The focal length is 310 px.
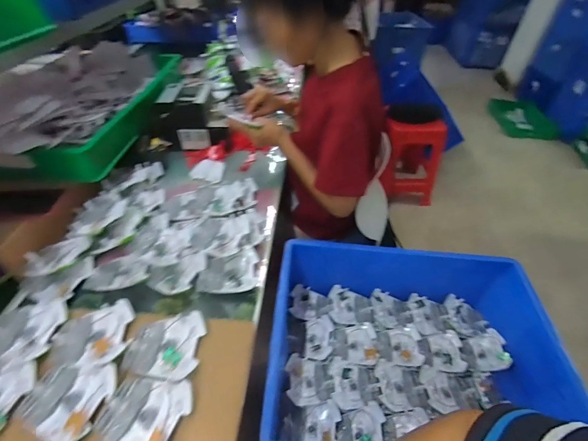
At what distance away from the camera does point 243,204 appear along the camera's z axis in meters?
0.713

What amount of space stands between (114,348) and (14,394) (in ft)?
0.417

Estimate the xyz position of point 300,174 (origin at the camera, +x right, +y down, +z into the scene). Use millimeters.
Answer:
(17, -112, 758)

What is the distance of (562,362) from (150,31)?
77.37 inches

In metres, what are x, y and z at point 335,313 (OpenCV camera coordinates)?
(0.103, 0.231, 0.782)

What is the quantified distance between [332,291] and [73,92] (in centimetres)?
79.0

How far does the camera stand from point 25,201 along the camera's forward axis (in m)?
0.750

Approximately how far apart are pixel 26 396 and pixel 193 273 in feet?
0.905

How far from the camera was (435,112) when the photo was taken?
1550 mm

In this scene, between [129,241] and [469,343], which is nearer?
[129,241]

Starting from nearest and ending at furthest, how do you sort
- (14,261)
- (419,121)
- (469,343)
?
(14,261)
(469,343)
(419,121)

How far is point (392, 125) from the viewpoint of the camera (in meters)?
1.759

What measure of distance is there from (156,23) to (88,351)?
5.289ft

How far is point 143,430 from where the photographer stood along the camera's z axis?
0.408m

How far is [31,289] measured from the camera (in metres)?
0.557

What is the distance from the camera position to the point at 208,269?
591mm

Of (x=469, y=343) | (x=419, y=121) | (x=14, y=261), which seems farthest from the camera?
(x=419, y=121)

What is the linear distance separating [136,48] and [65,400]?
169.8 centimetres

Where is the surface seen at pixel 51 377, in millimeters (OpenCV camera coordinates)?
(-344, 222, 444)

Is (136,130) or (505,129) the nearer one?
(136,130)

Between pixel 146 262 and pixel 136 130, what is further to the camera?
pixel 136 130

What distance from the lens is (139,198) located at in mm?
722

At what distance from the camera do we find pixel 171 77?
886mm
